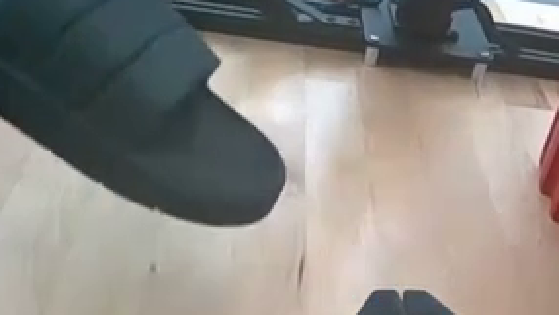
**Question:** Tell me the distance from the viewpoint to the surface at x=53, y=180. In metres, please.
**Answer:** 0.44 metres

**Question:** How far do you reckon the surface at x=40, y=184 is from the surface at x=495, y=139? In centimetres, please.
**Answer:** 36 centimetres

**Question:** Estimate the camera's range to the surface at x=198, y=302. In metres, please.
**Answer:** 0.36 metres

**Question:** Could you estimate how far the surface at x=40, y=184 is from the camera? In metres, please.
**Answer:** 0.43 metres

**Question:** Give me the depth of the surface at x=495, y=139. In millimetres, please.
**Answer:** 529 millimetres

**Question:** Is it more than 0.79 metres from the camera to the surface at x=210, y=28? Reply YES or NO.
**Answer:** NO

